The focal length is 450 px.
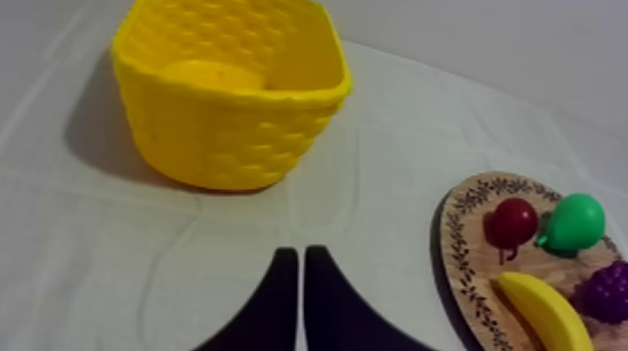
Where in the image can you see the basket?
[232, 78]

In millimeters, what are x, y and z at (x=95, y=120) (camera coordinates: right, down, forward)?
(-214, -55, 398)

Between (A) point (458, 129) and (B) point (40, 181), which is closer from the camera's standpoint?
(B) point (40, 181)

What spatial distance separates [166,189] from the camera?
36.5 centimetres

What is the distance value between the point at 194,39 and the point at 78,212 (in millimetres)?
245

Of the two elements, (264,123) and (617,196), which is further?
(617,196)

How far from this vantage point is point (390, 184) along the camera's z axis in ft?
1.52

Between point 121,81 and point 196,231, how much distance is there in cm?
13.2

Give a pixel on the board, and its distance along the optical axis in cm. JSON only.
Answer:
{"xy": [468, 250], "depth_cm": 40.8}

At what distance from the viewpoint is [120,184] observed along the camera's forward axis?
0.35 m

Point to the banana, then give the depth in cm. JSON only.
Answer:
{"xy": [549, 328], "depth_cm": 34.8}

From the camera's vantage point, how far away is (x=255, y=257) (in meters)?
0.34

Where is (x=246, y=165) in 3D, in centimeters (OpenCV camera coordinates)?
(-5.4, -0.8, 35.4)

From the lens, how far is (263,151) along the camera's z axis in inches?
13.58

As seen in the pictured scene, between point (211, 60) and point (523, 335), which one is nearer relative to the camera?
point (523, 335)

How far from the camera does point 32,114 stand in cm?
37.4

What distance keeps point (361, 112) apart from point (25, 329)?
1.448 feet

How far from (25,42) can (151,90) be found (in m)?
0.31

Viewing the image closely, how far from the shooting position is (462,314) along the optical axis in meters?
0.34

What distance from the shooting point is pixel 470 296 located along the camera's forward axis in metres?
0.36
